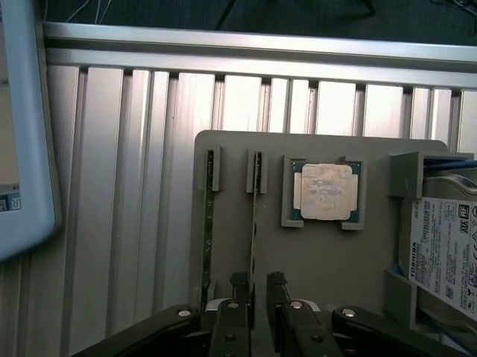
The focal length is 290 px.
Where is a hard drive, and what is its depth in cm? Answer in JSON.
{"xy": [437, 232], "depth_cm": 18.4}
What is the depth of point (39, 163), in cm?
22.0
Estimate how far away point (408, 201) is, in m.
0.220
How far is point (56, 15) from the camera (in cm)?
111.0
